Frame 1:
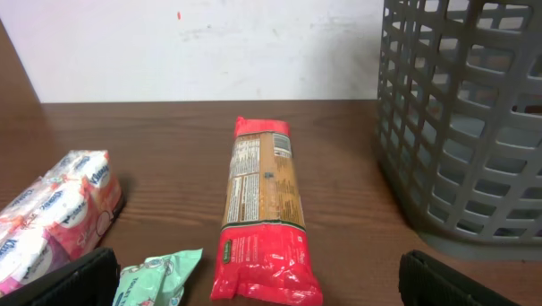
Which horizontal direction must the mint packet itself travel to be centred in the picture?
Right
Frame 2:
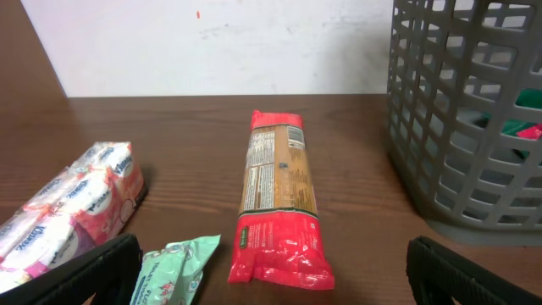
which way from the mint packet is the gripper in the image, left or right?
Right
